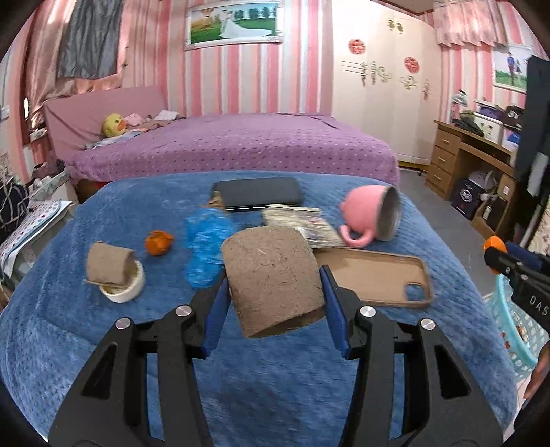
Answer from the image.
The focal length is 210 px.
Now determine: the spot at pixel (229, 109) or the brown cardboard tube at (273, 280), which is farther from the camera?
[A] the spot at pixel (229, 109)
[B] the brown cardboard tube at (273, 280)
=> A
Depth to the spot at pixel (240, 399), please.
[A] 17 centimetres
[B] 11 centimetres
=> B
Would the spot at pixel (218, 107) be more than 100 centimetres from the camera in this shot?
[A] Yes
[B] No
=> A
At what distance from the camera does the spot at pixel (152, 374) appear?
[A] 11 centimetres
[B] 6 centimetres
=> A
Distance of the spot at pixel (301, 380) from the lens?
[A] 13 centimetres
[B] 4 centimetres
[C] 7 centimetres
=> A
